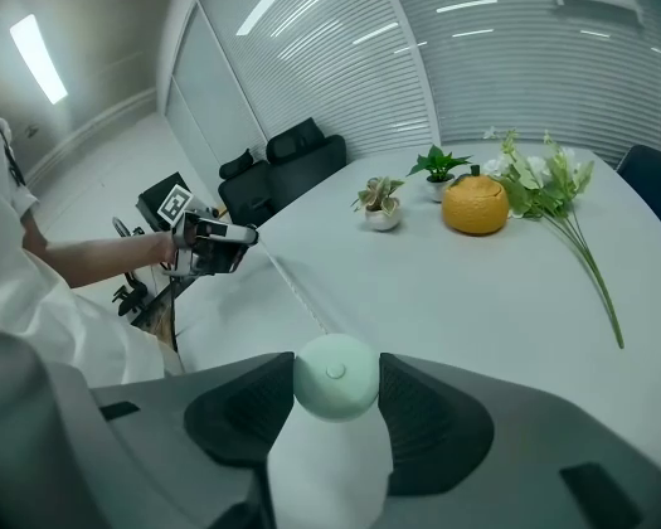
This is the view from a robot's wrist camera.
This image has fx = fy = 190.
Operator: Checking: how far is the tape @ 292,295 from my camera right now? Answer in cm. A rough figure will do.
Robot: Around 29 centimeters.
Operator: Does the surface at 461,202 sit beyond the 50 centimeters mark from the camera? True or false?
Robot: false
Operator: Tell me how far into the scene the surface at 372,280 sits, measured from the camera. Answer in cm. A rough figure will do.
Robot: I'd say 25 centimeters.
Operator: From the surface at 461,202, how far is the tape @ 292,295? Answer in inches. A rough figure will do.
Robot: approx 11 inches
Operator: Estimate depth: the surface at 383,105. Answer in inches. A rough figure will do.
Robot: It's roughly 26 inches from the lens.
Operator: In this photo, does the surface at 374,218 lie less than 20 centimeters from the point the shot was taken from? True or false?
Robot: false
